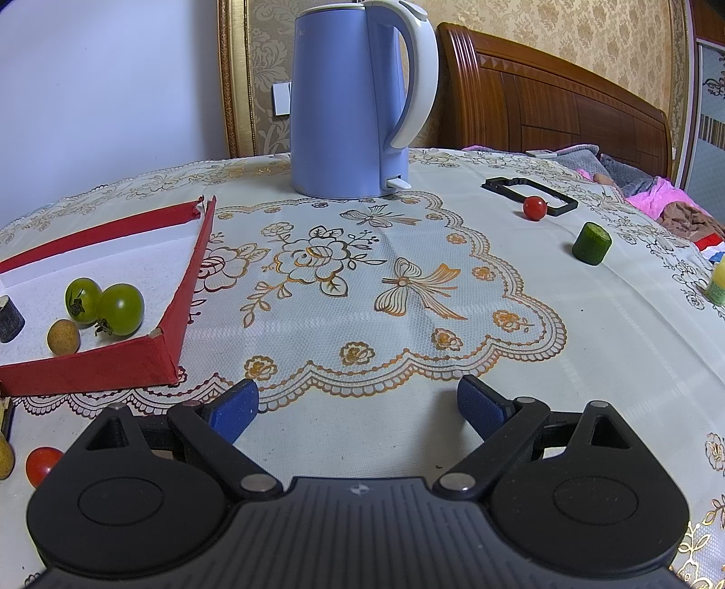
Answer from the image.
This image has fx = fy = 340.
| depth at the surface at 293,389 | 16 cm |
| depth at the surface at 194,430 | 7 cm |
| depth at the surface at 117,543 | 3 cm |
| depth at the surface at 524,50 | 82 cm |
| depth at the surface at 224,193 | 40 cm |
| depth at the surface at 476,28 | 79 cm |
